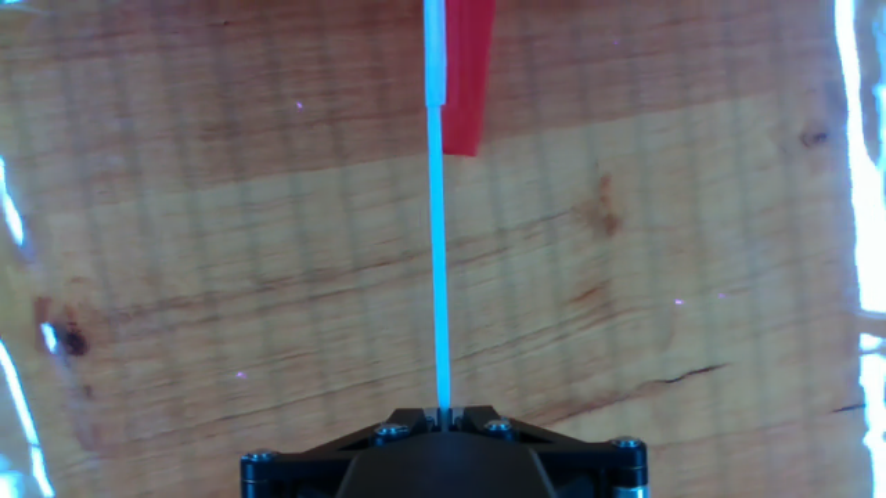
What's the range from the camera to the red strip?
~495 millimeters

